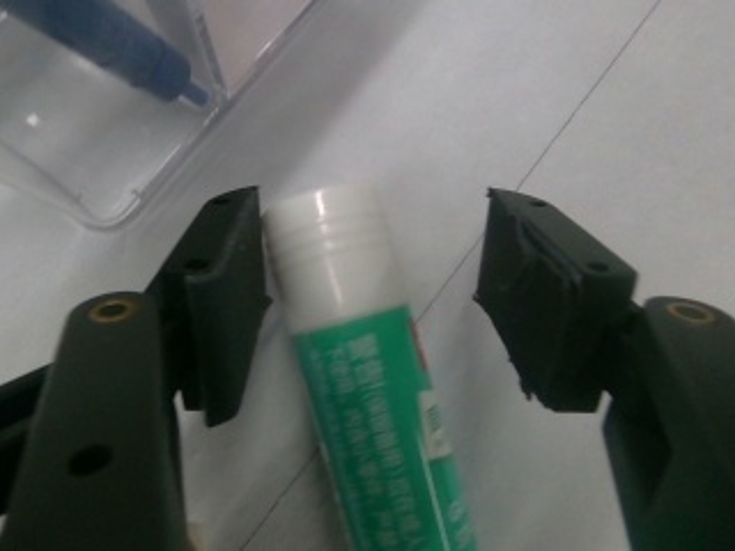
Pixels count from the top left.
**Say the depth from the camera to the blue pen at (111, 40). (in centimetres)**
Approx. 8.6 cm.

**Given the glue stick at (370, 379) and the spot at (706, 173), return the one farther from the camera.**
The spot at (706, 173).

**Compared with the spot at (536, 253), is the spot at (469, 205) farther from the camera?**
Yep.

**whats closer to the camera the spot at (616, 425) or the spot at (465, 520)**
The spot at (616, 425).

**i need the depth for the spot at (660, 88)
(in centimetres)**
Approx. 13.5 cm.

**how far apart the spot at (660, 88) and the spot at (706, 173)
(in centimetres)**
Approx. 2.5 cm.

